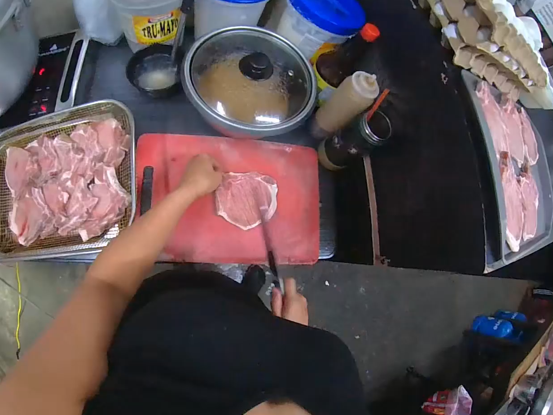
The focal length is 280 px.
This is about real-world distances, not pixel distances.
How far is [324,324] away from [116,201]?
4.397 ft

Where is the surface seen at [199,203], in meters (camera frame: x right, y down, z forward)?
(-0.153, -0.010, 0.542)

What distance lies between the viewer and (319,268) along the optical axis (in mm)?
1418

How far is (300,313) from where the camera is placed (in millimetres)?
456

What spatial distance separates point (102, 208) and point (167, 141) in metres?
0.20

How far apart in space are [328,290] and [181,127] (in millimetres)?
1158

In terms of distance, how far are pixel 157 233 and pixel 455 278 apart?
198.5cm

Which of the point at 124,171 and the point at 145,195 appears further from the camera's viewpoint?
the point at 145,195

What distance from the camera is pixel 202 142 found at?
0.54 metres

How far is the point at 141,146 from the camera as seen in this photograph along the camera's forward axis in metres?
0.51

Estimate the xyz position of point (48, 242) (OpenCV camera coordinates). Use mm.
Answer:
(-418, 55, 379)

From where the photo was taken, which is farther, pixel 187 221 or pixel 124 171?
pixel 187 221

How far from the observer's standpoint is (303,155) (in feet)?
2.01

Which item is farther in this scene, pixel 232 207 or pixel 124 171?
pixel 232 207

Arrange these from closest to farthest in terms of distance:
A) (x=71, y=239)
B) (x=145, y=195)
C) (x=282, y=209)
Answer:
(x=71, y=239) < (x=145, y=195) < (x=282, y=209)

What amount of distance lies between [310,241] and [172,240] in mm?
287

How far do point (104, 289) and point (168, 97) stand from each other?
0.47m

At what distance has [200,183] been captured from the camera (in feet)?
1.39

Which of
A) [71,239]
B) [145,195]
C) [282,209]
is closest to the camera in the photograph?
[71,239]

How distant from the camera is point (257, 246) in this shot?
1.876 ft

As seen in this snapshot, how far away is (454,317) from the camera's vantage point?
164.6cm

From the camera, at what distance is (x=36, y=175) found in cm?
38.0

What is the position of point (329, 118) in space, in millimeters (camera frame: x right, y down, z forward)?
(113, -185, 548)
